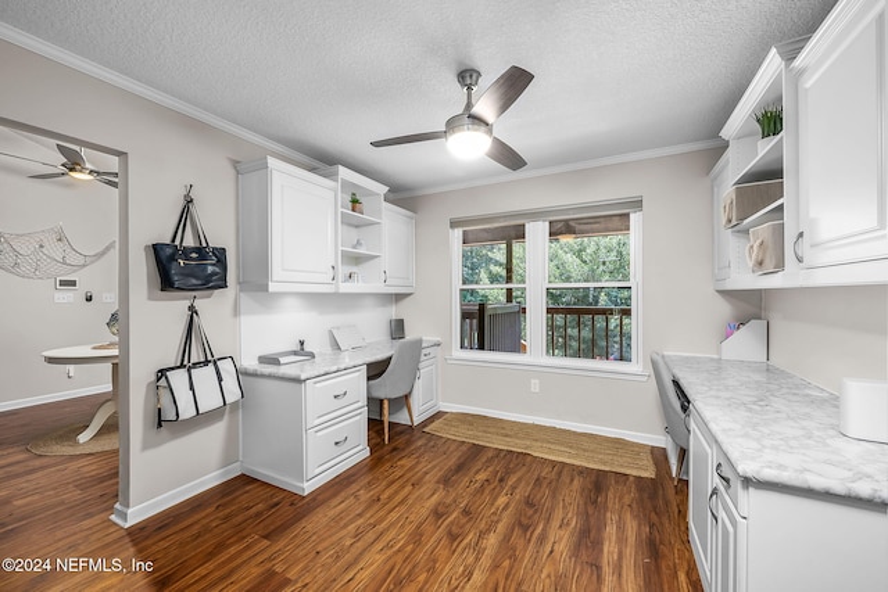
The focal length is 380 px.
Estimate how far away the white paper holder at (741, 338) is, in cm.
259.8
